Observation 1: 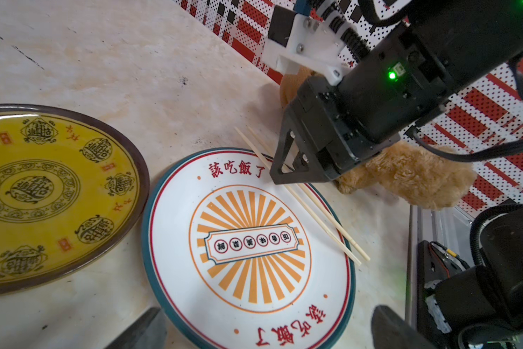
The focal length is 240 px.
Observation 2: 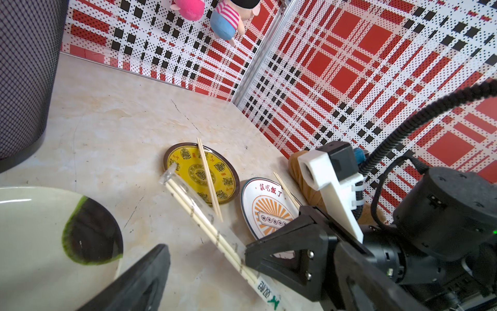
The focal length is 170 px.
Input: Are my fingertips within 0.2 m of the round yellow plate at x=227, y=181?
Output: No
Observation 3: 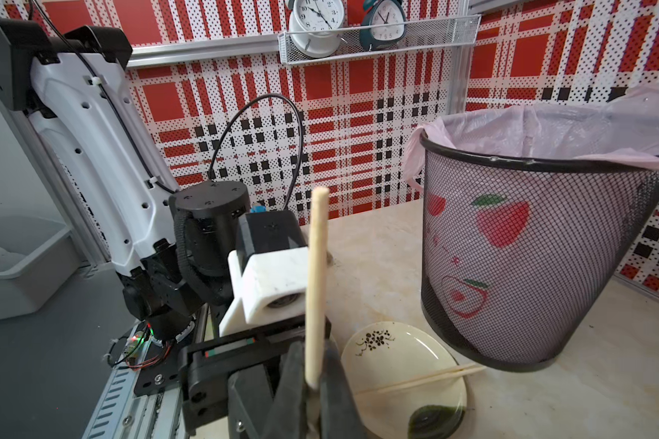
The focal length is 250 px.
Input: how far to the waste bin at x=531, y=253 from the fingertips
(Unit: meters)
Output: Approx. 0.274 m
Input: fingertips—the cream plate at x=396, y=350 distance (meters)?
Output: Approx. 0.328 m
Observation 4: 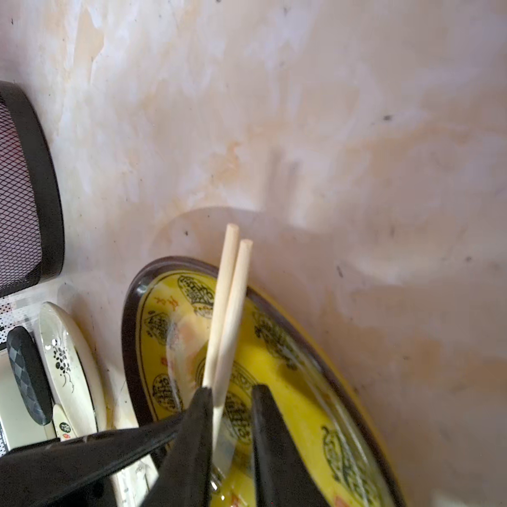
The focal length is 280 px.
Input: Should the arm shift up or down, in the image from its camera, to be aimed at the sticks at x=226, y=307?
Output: Up
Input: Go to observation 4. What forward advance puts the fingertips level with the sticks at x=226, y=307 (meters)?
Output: Approx. 0.017 m
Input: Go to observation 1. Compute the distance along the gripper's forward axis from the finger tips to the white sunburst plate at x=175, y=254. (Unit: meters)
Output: Approx. 0.078 m
